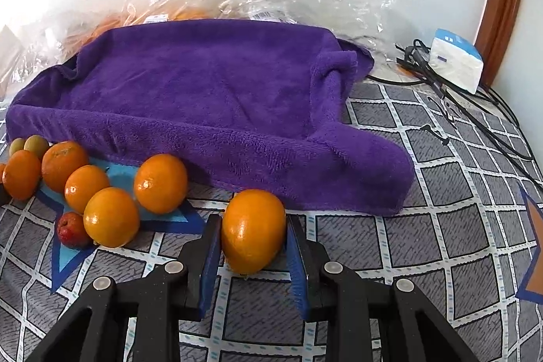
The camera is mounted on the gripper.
**Question:** A gripper sweeps horizontally across the image from the left edge to the right edge. Which does it pass first, the small red fruit at (71, 232) or the oval orange fruit at (254, 218)?
**Answer:** the small red fruit

**Question:** When swapping the small red fruit at (71, 232) and the oval orange fruit at (254, 218), which object travels toward the left of the frame: the small red fruit at (71, 232) or the oval orange fruit at (254, 218)?
**Answer:** the oval orange fruit

